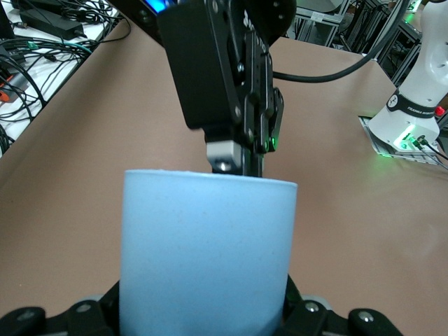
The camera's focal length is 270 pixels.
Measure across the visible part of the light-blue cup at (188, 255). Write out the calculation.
True size ≈ 6.7 cm
Edge pixels: (122, 252), (289, 260)
Size in the image = √((289 - 122)² + (260 - 252)²) = 167 px
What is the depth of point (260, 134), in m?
0.185
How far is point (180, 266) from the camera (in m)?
0.093
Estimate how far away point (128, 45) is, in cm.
99.1
